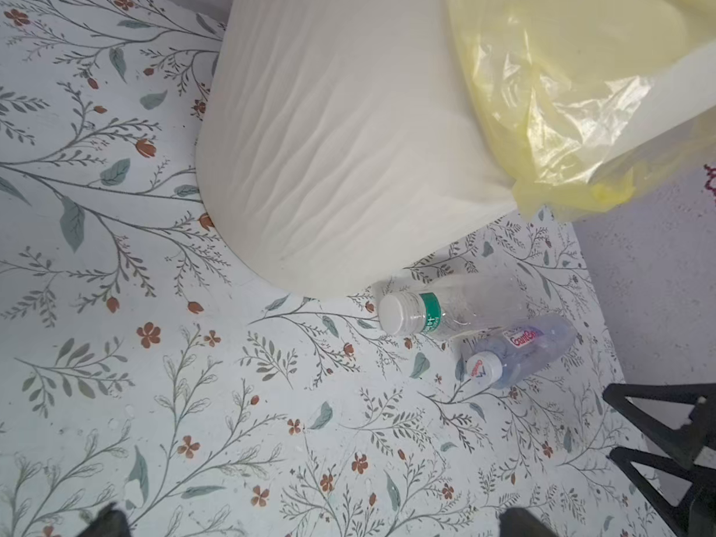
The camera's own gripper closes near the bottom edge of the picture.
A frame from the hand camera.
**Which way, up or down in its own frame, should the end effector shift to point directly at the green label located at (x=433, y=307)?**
Go down.

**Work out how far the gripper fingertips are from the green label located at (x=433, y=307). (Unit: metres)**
Around 0.313 metres, I'd say.

